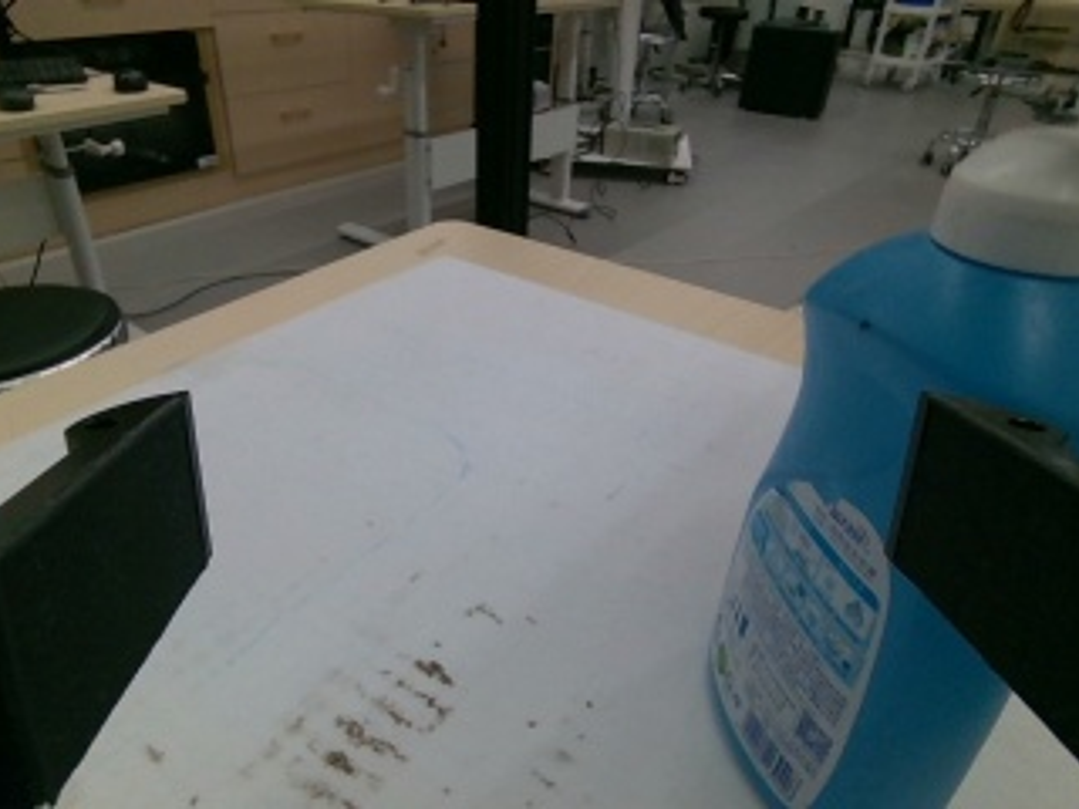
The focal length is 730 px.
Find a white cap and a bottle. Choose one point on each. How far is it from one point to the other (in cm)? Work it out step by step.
White cap: pixel (1046, 203), depth ≈ 13.5 cm
Bottle: pixel (986, 308), depth ≈ 14.3 cm
Difference across the image ≈ 1.9 cm
Depth difference = 14.3 - 13.5 = 0.8 cm
Total distance = √(difference across the image² + depth difference²) = √(1.9² + 0.8²) = 2.1 cm
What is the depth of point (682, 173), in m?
2.58
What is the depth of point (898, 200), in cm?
242.8
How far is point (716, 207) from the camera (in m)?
2.33
